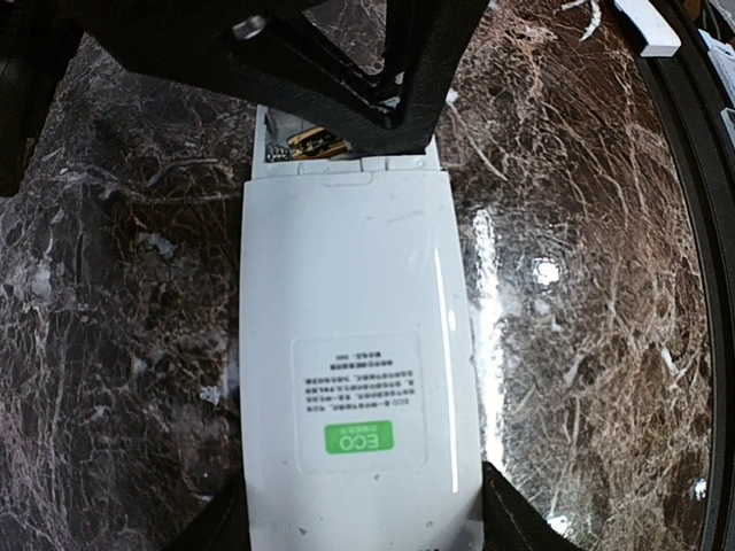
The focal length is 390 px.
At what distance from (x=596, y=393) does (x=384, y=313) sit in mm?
75

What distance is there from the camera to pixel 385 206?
0.096 m

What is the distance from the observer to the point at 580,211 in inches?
4.61

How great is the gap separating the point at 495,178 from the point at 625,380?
0.259 ft

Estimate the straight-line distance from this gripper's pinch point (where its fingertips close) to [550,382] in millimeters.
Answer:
60

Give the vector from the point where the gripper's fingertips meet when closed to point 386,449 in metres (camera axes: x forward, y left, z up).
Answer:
(-0.012, -0.004, 0.017)

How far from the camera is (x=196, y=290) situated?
108mm

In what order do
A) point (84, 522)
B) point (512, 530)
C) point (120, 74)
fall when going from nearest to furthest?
point (512, 530) < point (84, 522) < point (120, 74)

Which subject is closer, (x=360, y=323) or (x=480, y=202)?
(x=360, y=323)

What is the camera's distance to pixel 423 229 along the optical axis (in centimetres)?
9.4

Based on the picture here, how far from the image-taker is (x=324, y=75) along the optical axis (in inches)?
3.03

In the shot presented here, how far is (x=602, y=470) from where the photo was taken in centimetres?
9.8

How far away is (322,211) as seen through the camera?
9.5 centimetres

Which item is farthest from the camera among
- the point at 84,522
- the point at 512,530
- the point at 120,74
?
the point at 120,74

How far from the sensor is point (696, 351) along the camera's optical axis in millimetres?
106

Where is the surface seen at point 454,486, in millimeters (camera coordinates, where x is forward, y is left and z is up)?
(78, -22, -47)

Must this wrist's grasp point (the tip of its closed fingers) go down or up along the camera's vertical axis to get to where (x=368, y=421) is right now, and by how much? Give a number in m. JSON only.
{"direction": "up", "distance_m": 0.023}

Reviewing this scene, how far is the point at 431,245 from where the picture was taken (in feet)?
0.306

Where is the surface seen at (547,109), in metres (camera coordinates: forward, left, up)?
(0.126, -0.071, 0.062)

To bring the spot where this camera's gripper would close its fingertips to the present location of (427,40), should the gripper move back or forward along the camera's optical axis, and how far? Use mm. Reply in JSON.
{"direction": "back", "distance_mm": 28}

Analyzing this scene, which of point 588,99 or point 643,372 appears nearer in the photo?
point 643,372

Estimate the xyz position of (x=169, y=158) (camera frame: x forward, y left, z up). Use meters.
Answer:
(0.118, 0.063, 0.040)

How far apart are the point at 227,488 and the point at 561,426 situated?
9.4 centimetres

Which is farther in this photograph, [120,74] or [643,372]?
[120,74]

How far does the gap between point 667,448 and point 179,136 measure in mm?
202

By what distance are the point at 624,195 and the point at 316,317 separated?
118mm

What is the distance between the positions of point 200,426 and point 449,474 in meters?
0.068
